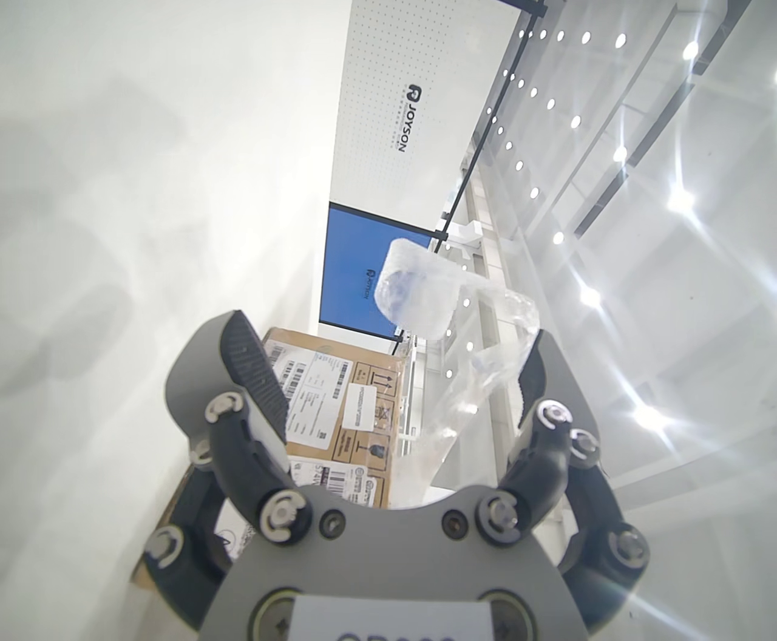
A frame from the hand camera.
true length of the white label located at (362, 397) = 45 mm.
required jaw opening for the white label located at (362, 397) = 29 mm.
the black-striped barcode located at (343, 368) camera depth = 310 mm.
